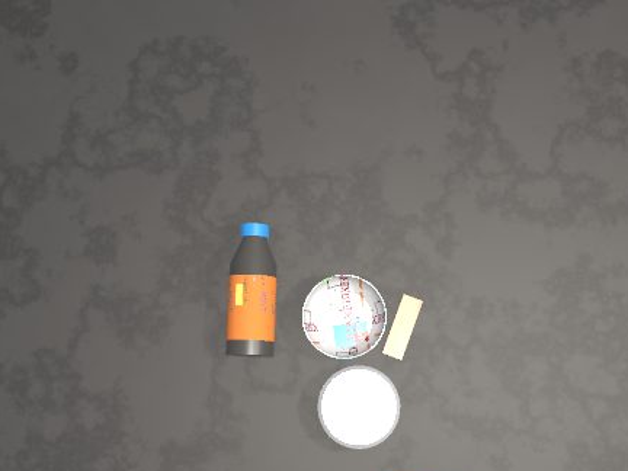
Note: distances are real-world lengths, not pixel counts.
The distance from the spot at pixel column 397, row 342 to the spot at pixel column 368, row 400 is 7.6 centimetres.
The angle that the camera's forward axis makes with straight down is 10°.
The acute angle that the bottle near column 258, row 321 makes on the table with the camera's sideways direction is 88°.
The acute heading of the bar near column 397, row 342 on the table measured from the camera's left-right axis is 69°.
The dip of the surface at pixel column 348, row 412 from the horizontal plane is 0°.
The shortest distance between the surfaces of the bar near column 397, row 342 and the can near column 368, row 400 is 2.0 centimetres.
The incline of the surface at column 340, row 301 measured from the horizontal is 0°.
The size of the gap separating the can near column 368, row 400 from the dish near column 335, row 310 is 0.8 centimetres.
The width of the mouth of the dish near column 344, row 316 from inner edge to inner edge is 8.5 centimetres.
